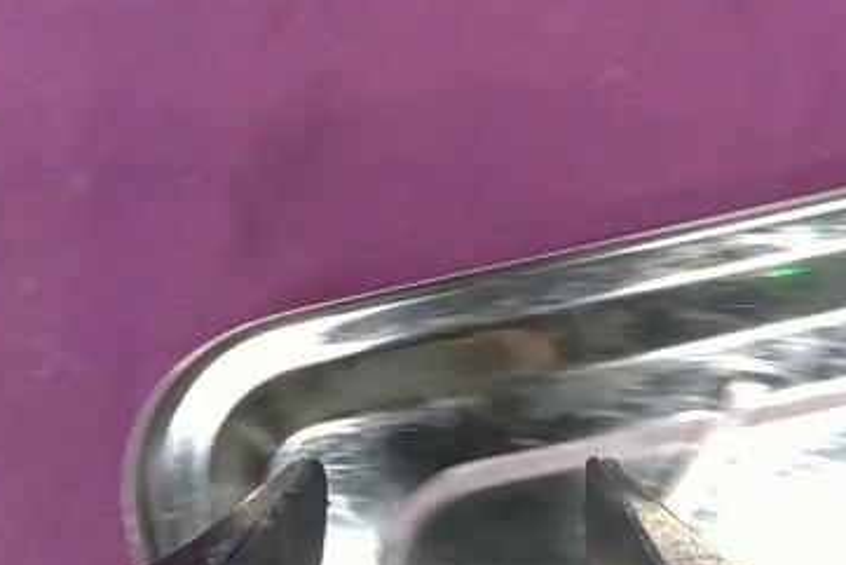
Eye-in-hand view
### In the photo, does the maroon cloth wrap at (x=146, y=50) appear to the left of the hand? Return a boolean.
true

### How far to go forward till I'm level with the maroon cloth wrap?
around 0.065 metres

